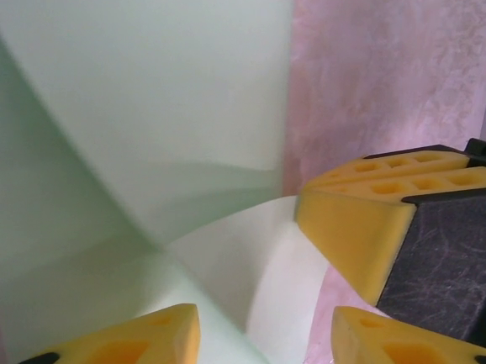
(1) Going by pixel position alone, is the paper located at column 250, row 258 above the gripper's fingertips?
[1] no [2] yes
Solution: [2]
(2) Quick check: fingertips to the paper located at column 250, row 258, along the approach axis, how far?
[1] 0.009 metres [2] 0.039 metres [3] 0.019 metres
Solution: [2]
